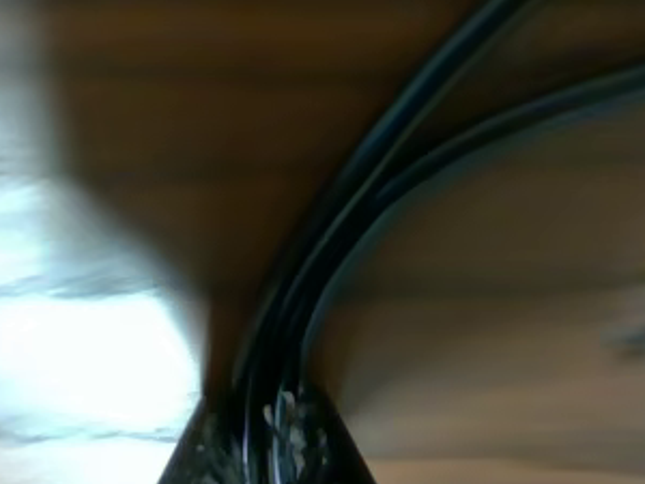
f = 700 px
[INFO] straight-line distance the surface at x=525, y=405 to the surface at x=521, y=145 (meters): 0.04
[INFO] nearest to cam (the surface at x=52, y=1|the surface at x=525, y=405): surface at x=52, y=1
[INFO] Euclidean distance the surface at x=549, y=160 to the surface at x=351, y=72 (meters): 0.03
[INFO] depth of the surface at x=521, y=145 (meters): 0.08
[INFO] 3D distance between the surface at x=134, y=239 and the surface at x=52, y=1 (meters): 0.03
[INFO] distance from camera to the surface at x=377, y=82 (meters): 0.08
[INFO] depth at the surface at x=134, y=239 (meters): 0.08
